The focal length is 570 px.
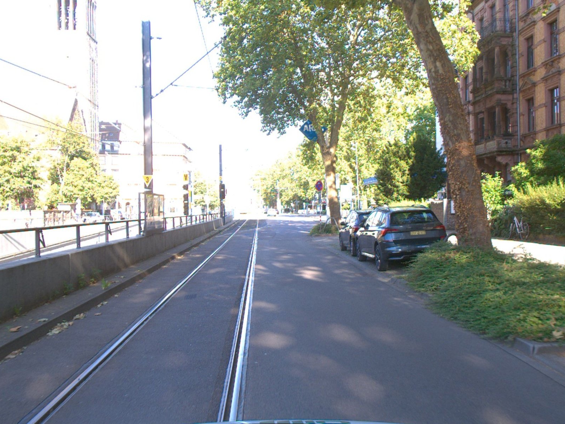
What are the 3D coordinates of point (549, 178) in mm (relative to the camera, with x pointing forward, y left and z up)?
(22889, -10672, 1266)

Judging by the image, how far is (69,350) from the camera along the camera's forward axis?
6179mm

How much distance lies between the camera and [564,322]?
6.31 meters

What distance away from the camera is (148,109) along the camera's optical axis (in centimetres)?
1765

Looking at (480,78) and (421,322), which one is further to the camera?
(480,78)

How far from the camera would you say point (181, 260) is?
16.8 meters

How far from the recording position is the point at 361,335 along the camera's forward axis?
22.2ft

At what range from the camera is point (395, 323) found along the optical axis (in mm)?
7461

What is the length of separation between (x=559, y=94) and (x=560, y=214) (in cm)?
1399

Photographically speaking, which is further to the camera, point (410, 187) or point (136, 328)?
point (410, 187)

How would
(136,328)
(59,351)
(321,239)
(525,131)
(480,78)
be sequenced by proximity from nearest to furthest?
(59,351), (136,328), (321,239), (525,131), (480,78)

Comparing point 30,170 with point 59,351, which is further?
point 30,170

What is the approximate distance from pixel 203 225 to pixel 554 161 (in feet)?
60.8

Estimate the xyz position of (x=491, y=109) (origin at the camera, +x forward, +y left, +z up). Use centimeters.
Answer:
(3719, -1355, 635)

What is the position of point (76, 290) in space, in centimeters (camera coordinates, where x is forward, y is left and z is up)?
(973, 353, -128)

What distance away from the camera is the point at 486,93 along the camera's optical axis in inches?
1466

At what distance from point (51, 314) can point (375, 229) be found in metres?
9.14

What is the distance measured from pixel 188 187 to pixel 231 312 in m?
21.6

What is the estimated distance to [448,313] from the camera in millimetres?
8200

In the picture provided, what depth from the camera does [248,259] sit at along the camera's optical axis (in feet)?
55.0

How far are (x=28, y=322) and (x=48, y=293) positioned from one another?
1.69m

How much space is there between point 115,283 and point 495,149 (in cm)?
3049

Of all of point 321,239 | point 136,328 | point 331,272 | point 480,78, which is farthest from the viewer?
point 480,78
